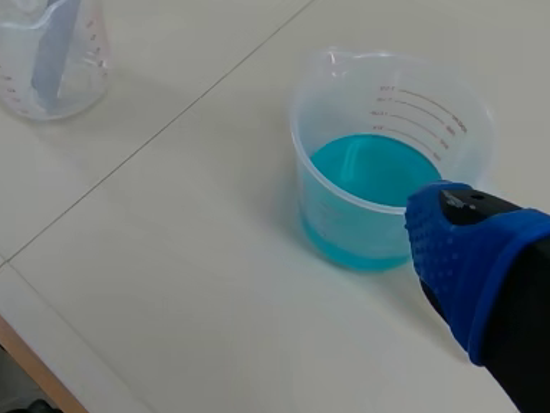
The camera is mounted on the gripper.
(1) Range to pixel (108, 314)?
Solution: Around 29.8 cm
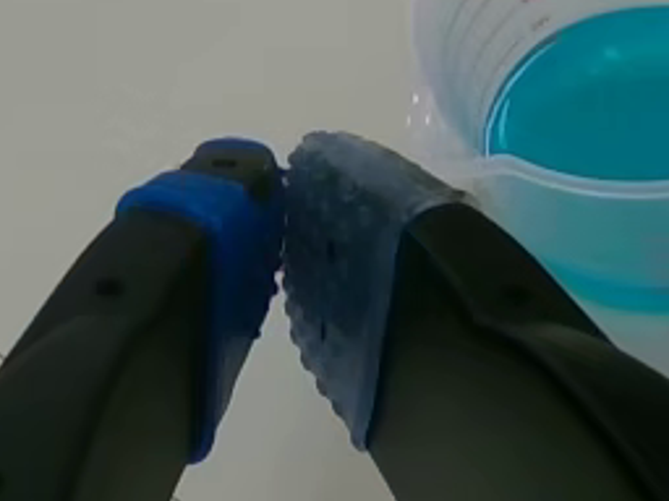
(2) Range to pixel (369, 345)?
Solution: Around 11.2 cm
